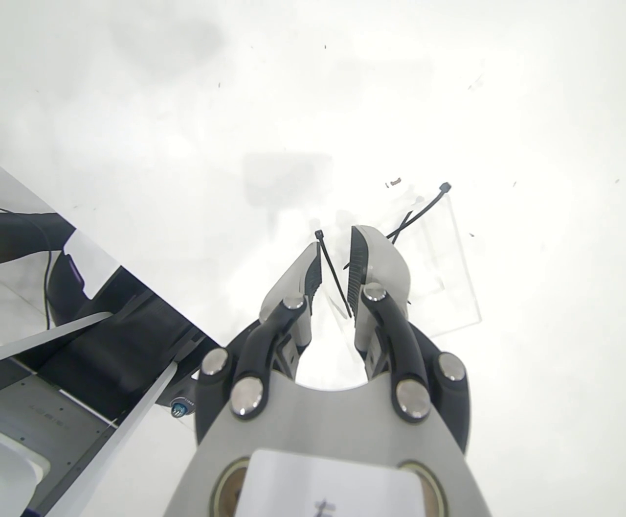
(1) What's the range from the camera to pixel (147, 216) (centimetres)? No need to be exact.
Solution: About 17cm.
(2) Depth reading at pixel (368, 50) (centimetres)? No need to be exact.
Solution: About 14cm.
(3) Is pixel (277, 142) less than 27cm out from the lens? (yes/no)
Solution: Yes.
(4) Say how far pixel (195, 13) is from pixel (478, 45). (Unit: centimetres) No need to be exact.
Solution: About 18cm.
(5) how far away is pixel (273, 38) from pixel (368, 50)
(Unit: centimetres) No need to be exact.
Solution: About 6cm.
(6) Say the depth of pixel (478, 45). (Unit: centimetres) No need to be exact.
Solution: About 14cm.
